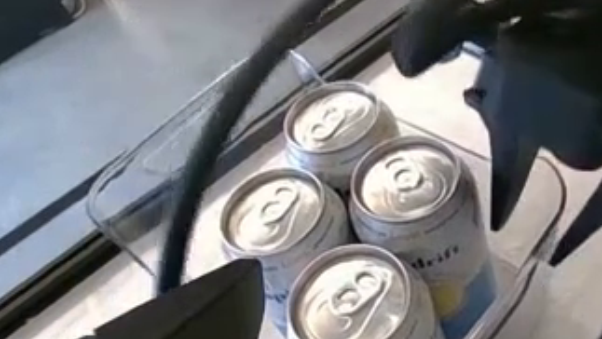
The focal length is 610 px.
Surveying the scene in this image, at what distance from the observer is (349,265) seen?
0.909 ft

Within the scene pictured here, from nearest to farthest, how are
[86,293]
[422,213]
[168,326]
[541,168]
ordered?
1. [168,326]
2. [422,213]
3. [541,168]
4. [86,293]

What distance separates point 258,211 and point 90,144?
2009mm

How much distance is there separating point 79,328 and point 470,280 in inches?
12.30

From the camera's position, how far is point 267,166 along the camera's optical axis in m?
0.519

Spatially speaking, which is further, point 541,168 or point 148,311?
point 541,168

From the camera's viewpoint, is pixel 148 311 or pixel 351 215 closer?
pixel 148 311

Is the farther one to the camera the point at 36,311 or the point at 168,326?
the point at 36,311

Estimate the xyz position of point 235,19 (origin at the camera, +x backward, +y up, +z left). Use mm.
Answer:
(-2469, 587, 242)

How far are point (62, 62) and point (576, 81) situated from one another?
106.13 inches

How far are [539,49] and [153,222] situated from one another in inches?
15.07

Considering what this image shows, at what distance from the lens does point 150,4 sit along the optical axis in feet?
9.052

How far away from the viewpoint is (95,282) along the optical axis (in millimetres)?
499

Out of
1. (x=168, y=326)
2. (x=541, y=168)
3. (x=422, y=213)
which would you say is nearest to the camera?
(x=168, y=326)

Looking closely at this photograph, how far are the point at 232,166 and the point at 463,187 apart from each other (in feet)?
0.916

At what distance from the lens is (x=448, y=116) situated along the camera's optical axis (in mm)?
486

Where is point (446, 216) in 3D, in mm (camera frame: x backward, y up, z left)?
(-276, -22, -68)

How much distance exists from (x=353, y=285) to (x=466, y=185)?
0.247ft

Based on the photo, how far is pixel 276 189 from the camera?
0.326 metres

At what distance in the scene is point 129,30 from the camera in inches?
104.80

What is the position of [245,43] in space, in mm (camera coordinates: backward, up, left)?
(-2325, 465, 195)

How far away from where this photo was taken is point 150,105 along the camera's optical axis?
225.3 cm

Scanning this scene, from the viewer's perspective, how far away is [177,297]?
9.2 cm
